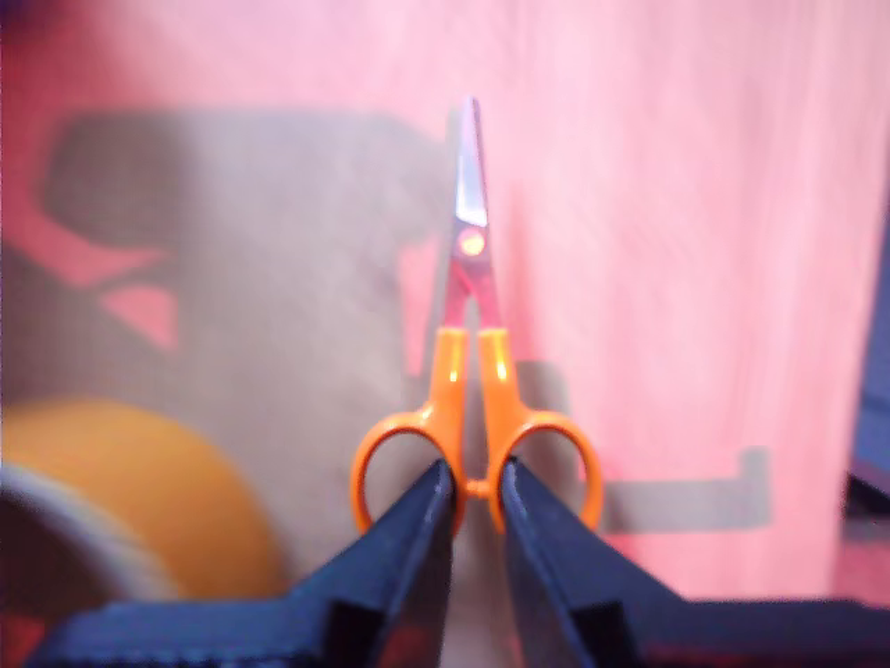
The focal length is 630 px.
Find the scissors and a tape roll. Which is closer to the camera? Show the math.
Scissors: pixel (437, 420), depth ≈ 12.7 cm
Tape roll: pixel (121, 501), depth ≈ 10.4 cm
Comparison: 10.4 < 12.7
Answer: tape roll
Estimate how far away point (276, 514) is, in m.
0.149
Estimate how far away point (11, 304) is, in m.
0.144
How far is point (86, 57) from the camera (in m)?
0.141
